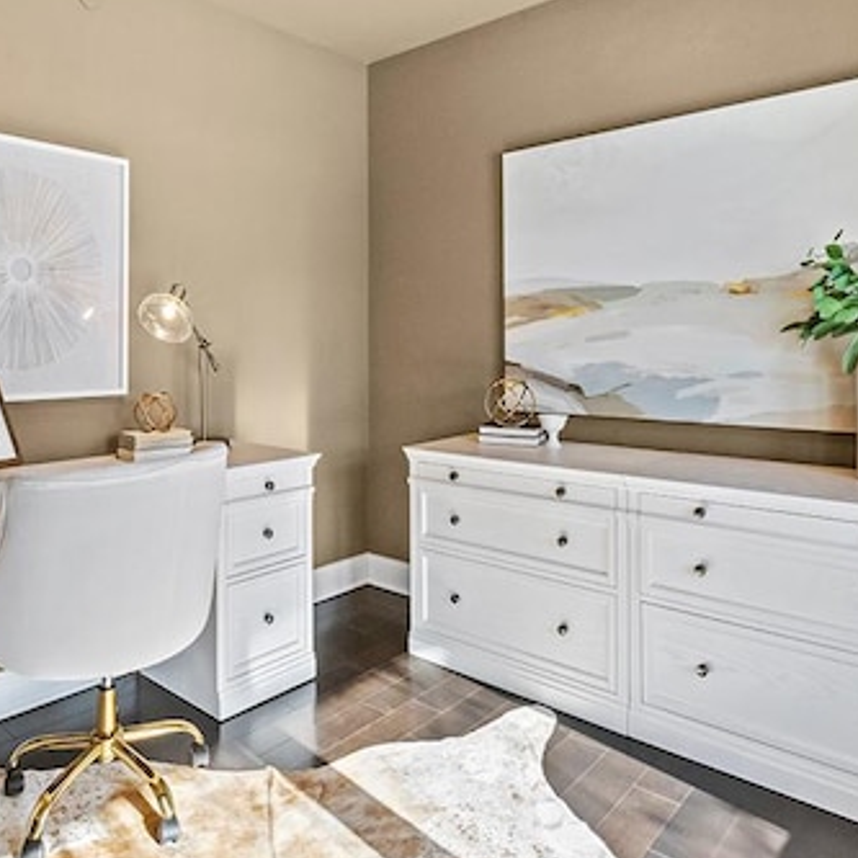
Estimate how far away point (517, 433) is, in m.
3.21
